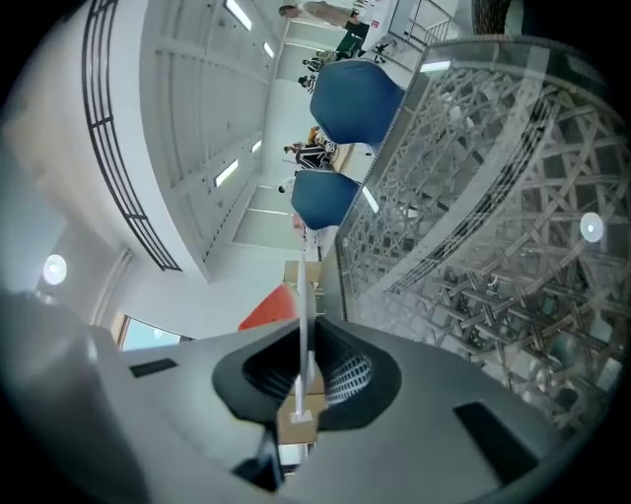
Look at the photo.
Of the two, the point at (394, 220) and the point at (288, 237), which is closest to the camera? Answer: point at (394, 220)
Of the two, the point at (232, 325) and the point at (289, 195), which is closest to the camera? Answer: point at (232, 325)
Of the two, the point at (203, 260) and the point at (278, 222), which is closest to the camera? Answer: point at (203, 260)
Compute the depth of the point at (240, 279) in camera coordinates. (Unit: metres) Leave out the unit. Answer: 3.17
How much is the distance from the point at (289, 195) to the point at (278, 222)? (Unit: metres) Leave out the unit. Answer: 1.73
